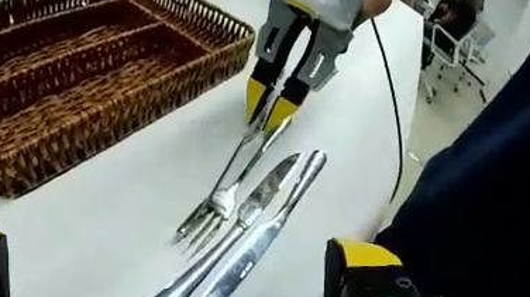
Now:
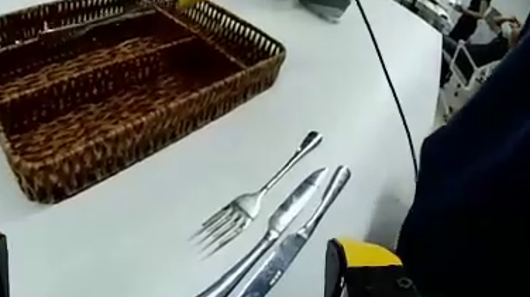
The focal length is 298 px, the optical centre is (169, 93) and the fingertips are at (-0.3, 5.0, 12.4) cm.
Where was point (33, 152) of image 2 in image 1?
out of view
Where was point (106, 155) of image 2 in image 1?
[63, 147]
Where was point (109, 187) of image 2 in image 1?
[70, 180]
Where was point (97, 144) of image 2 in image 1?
[52, 135]
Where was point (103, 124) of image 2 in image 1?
[65, 115]
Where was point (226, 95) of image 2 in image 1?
[190, 80]
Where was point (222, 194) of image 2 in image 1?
[193, 185]
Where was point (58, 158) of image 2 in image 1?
[13, 151]
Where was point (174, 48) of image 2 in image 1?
[137, 35]
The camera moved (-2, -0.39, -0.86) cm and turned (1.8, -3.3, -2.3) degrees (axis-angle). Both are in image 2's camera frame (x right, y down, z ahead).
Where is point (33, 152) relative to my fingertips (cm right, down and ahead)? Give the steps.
Same point in image 1: out of view, so can't triangulate
Depth by eye ≈ 24.2 cm
Right of the camera ≈ -12.2 cm
Down from the camera ≈ 5.3 cm
Offset = (right, down, depth) - fingertips = (-12.2, 5.3, 24.2) - (-0.3, 5.0, 12.4) = (-11.9, 0.3, 11.8) cm
Would closing now pinch that exact spot? no
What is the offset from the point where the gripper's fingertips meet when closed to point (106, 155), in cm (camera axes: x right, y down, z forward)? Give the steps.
Same point in image 1: (63, 147)
Lens distortion: too large to triangulate
Depth by eye ≈ 22.7 cm
Right of the camera ≈ -5.0 cm
Down from the camera ≈ 4.9 cm
Offset = (right, down, depth) - fingertips = (-5.0, 4.9, 22.7) - (-0.3, 5.0, 12.4) = (-4.7, -0.1, 10.3) cm
Would closing now pinch that exact spot? no
